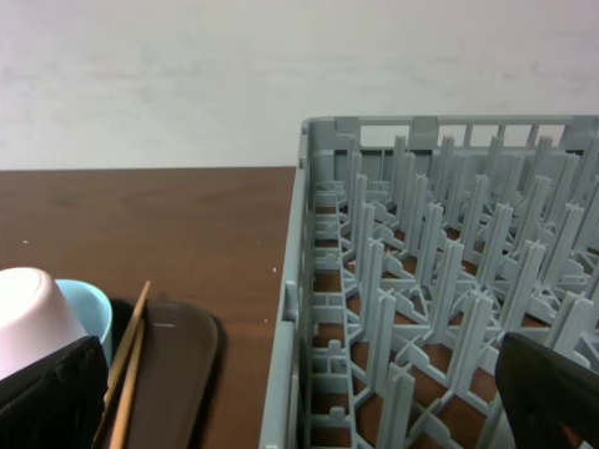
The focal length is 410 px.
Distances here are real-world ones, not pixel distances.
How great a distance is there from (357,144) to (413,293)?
0.228m

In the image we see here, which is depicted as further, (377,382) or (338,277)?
(338,277)

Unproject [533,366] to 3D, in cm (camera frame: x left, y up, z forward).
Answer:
(-4.7, -2.9, 8.2)

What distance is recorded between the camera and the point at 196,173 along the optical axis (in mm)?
601

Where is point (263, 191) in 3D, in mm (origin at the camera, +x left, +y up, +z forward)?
(48, 45, 549)

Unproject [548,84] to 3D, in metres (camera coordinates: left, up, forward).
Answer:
(-0.335, 0.189, 0.546)

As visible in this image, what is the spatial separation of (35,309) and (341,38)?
0.462 meters

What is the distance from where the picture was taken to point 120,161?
24.48 inches

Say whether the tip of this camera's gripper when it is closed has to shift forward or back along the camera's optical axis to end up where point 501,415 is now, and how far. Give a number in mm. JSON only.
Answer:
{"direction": "forward", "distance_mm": 136}

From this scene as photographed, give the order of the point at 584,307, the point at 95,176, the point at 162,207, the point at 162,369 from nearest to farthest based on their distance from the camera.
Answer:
the point at 584,307
the point at 162,369
the point at 162,207
the point at 95,176

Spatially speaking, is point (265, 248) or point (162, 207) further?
point (162, 207)

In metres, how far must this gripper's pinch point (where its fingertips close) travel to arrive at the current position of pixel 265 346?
0.230

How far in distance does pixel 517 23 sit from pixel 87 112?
59.5 cm

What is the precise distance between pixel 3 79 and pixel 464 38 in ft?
2.085

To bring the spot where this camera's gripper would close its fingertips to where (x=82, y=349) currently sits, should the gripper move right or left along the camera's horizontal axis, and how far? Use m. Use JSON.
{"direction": "left", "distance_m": 0.044}

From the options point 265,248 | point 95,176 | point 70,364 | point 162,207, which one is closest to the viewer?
point 70,364

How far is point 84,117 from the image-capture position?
58.8 cm

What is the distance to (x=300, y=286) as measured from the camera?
241 millimetres

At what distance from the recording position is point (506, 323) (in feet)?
0.991

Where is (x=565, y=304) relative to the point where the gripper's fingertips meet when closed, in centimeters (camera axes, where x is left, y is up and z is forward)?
(-15.2, -1.1, 13.4)

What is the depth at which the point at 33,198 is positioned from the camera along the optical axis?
54.3 cm

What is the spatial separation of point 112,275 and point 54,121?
33.5 centimetres

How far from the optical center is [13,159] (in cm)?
62.4

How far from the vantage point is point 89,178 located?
1.954ft

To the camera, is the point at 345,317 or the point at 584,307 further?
the point at 345,317

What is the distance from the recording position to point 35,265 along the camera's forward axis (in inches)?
16.24

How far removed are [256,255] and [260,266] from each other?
0.019 metres
